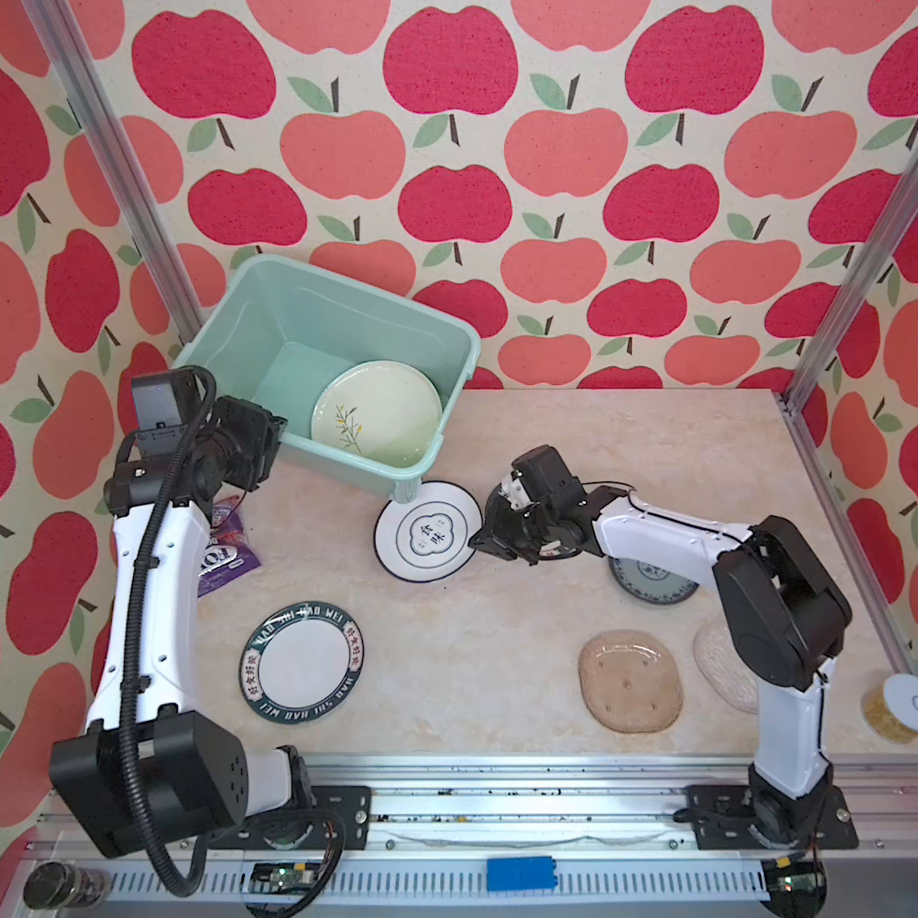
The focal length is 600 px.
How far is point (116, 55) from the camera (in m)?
0.80
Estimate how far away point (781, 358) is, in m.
1.19
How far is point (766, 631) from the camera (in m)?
0.51
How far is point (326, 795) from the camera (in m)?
0.77
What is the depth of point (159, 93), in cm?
83.4
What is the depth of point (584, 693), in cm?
84.6
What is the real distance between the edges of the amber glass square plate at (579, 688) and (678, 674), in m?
0.15
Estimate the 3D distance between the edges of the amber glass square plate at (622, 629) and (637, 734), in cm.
14.5
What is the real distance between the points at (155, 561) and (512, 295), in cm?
80.5
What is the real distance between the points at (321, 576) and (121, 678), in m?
0.57
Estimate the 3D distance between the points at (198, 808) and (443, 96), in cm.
89.0
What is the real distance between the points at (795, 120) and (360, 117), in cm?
63.8
